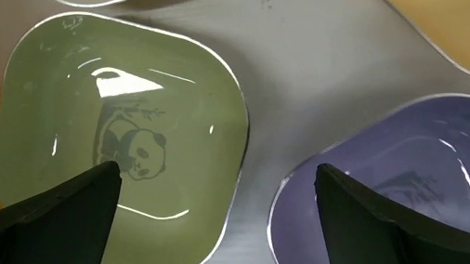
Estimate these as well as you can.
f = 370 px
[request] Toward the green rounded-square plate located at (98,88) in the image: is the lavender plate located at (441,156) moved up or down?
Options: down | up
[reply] up
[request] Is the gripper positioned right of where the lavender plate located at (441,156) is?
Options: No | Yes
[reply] No
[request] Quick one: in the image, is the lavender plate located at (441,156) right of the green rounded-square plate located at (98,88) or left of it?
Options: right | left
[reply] right
